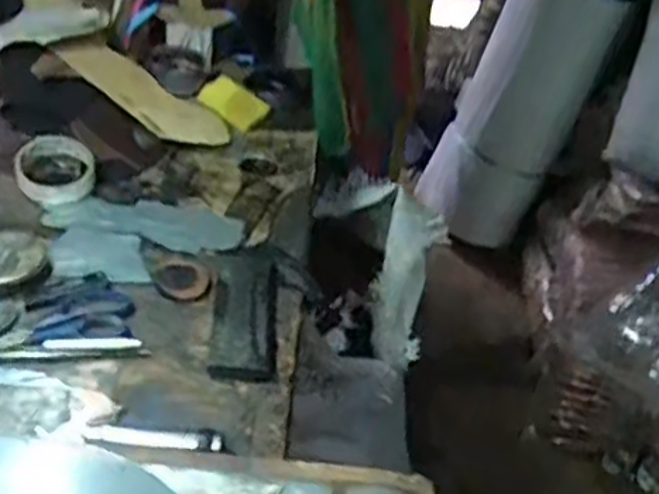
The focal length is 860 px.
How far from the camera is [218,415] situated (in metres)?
0.693

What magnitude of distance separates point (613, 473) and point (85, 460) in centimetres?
139.1

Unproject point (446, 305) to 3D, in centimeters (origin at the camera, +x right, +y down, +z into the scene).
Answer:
(27.2, 13.6, 202.6)

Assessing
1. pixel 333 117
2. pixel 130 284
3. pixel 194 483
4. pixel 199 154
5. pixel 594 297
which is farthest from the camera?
pixel 594 297

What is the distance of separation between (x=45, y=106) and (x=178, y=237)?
28.0 centimetres

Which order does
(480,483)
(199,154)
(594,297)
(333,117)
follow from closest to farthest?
(199,154) < (333,117) < (480,483) < (594,297)

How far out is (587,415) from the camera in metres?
1.758

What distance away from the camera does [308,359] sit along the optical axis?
102.3 centimetres

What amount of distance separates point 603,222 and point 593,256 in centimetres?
8.2

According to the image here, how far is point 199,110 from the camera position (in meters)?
1.075

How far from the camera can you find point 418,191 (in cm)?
265.2

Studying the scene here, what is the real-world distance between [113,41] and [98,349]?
57.2cm

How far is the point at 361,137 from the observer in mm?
1202

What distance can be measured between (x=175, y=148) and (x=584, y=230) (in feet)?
4.238

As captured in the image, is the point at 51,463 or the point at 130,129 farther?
the point at 130,129

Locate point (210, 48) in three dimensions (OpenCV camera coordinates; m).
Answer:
(-0.165, -0.275, 1.192)

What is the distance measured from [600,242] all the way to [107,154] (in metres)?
1.312

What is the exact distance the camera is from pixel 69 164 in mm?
958

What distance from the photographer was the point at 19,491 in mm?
602

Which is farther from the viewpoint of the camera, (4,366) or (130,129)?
(130,129)

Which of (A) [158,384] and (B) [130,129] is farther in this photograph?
(B) [130,129]

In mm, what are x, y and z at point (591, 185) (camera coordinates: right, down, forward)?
(613, -144, 2052)

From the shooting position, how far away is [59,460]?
624 millimetres
